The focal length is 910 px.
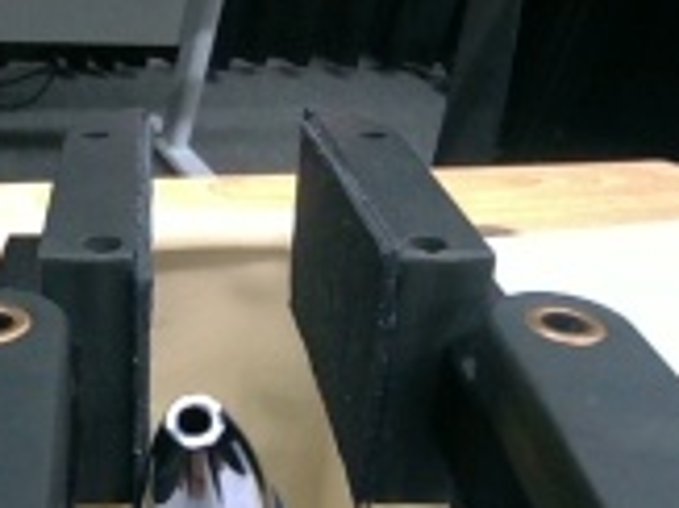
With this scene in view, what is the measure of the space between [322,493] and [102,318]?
0.309 ft

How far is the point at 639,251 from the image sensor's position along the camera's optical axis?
477 mm

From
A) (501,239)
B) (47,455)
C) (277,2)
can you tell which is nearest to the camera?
(47,455)

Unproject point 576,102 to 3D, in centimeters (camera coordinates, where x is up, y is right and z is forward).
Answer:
(23.8, 35.8, 150.1)

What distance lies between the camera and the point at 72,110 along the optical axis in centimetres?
194.8

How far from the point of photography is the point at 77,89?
2.06m

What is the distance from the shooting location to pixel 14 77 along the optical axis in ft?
6.63

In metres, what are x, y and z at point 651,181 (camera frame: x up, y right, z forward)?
(0.047, 0.193, 0.624)

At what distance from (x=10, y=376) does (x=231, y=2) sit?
235.4 centimetres

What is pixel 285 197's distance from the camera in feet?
1.48

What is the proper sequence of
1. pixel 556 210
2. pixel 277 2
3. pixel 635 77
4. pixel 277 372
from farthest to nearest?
pixel 277 2
pixel 635 77
pixel 556 210
pixel 277 372

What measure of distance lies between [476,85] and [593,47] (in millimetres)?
178

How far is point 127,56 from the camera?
2171 mm

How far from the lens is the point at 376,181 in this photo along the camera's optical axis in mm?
97

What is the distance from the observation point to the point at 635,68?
1479mm

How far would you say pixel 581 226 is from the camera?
517mm

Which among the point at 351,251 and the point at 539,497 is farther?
the point at 351,251

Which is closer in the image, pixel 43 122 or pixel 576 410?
pixel 576 410

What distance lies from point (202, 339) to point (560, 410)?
3.72 inches

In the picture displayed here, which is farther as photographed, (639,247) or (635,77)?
(635,77)

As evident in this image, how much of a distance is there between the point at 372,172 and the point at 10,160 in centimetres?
170.5

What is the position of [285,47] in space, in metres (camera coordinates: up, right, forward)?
(0.565, -0.155, 2.483)

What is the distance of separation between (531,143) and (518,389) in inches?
58.09
